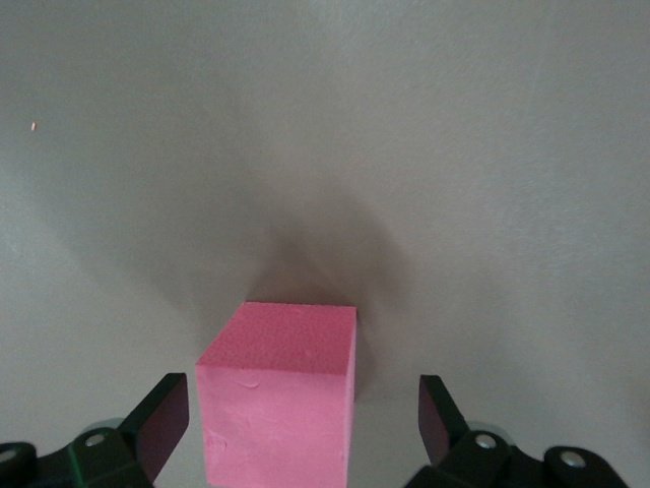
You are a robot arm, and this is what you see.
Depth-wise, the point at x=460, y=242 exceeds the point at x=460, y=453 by 8.4 cm.
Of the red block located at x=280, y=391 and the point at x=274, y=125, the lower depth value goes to the red block located at x=280, y=391.
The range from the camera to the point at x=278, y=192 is 18.8 cm.
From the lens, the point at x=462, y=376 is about 20.1 cm away.
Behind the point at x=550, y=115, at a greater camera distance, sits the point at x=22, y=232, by 5.0 cm.
